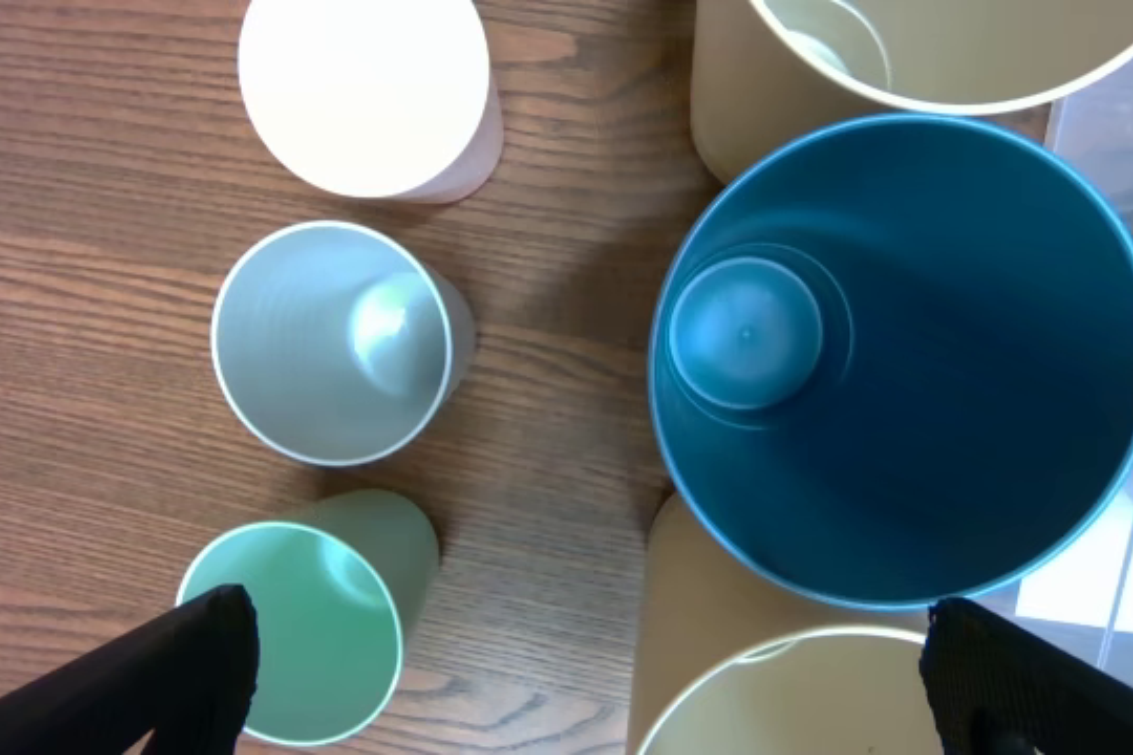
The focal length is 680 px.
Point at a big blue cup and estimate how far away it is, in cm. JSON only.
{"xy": [903, 342], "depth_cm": 21.3}
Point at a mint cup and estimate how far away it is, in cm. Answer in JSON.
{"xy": [334, 567], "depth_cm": 30.4}
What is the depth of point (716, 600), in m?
0.156
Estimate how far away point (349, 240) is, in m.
0.223
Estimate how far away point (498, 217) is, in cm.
28.8
